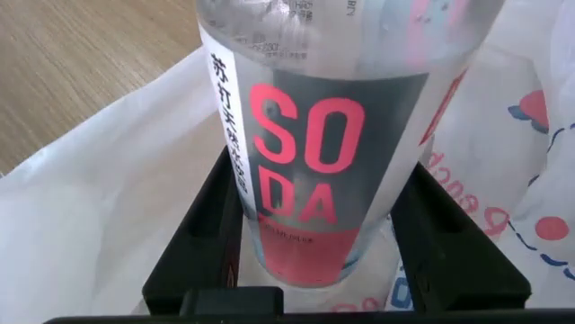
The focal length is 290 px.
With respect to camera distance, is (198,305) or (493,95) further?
(493,95)

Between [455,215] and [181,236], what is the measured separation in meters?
0.076

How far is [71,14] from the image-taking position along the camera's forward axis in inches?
11.49

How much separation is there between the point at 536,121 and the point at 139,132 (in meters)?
0.210

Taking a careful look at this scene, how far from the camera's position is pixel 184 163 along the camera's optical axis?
15.5 centimetres

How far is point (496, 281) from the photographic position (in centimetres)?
6.7

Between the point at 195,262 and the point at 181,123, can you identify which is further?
the point at 181,123

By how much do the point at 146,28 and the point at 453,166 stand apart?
0.959 ft

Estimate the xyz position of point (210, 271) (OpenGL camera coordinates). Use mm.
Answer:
(-18, -26, -69)

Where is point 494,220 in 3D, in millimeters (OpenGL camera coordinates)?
(110, -31, -154)

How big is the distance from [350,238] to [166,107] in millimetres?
105

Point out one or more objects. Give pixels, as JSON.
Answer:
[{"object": "bottle", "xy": [332, 135]}]

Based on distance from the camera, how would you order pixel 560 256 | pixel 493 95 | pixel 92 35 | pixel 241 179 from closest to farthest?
pixel 241 179 < pixel 560 256 < pixel 493 95 < pixel 92 35

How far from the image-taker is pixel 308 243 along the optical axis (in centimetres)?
9.2

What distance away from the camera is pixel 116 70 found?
0.254 metres

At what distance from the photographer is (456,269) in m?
0.070

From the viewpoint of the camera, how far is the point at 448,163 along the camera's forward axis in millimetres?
187

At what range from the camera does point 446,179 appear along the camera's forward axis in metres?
0.183
